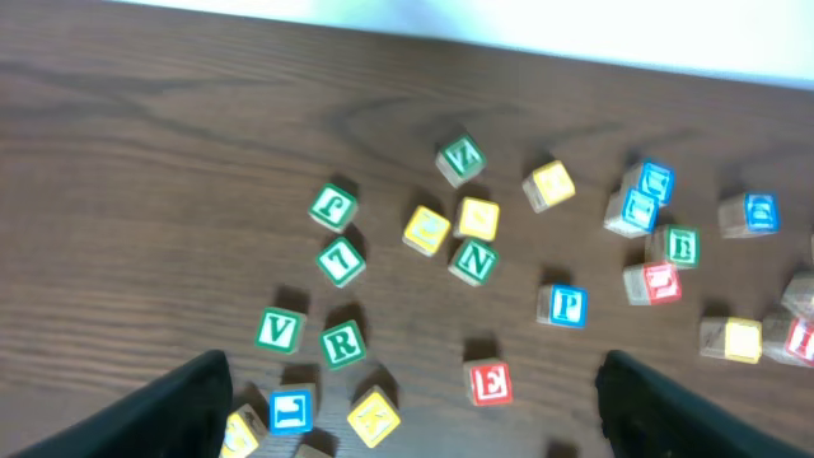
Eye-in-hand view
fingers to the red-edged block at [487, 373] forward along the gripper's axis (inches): 7
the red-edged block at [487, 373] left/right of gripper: right
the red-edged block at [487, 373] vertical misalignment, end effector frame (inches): 7 down
